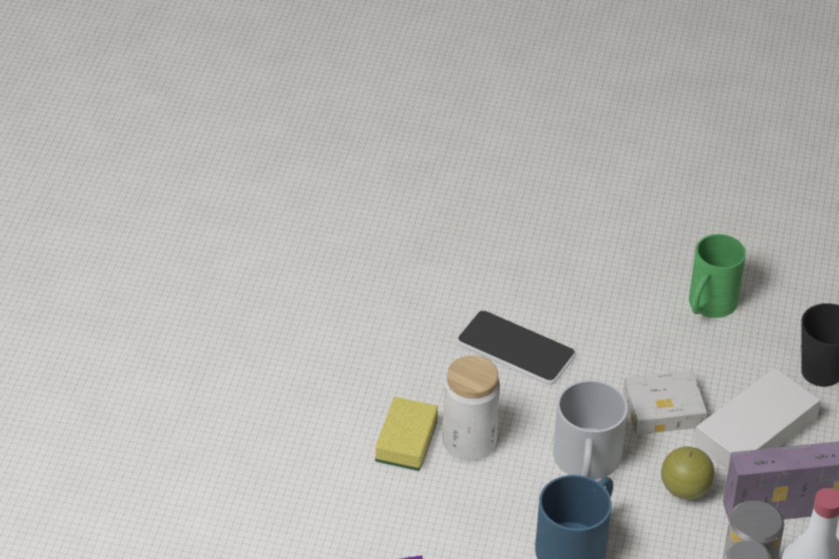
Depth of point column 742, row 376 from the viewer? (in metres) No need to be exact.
3.3 m
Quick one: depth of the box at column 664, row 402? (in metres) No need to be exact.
3.2 m
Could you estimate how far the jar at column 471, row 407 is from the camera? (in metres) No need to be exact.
3.1 m
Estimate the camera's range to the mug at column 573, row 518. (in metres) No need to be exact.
3.1 m
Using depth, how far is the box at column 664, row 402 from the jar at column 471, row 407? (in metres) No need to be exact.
0.3 m
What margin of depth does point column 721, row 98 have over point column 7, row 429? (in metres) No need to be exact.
0.5 m
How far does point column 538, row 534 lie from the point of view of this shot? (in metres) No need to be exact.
3.0 m
